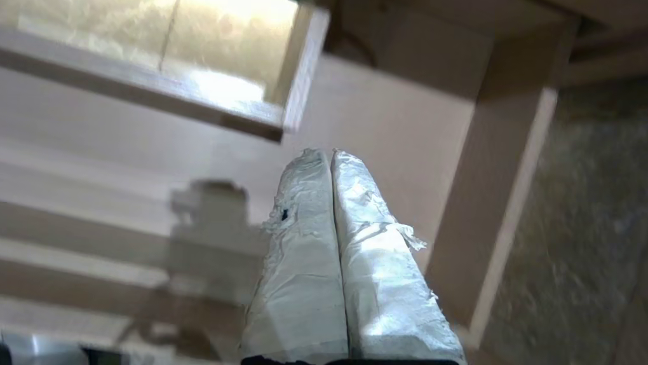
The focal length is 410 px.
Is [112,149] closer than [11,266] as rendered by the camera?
No

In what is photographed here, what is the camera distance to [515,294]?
0.544m

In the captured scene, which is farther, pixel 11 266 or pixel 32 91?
pixel 32 91

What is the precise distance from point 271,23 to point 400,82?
180mm

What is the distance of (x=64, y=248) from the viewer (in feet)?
1.389

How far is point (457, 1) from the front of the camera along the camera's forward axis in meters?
0.463

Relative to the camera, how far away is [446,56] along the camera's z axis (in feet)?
1.747

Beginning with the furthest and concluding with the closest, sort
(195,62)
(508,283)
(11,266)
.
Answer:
(195,62)
(508,283)
(11,266)

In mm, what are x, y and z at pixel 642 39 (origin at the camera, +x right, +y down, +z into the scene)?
(294, -132, 404)

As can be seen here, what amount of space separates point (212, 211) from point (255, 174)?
6.9cm

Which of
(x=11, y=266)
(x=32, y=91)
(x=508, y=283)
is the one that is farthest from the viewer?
(x=508, y=283)

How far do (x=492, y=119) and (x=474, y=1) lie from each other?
13.3 cm

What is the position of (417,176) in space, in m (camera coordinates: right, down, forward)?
(0.120, -0.007, 0.542)

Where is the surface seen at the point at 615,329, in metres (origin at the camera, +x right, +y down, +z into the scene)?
(0.283, 0.143, 0.418)

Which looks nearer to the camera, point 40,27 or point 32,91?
point 32,91

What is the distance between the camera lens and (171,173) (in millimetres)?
484

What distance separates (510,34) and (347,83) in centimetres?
20.0

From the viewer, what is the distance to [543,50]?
45.2cm

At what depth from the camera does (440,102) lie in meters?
0.538

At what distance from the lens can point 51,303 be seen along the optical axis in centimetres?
32.3

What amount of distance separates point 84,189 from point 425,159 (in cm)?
42.0

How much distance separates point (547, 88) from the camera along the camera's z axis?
438 millimetres

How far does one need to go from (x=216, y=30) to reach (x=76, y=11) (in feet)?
0.813
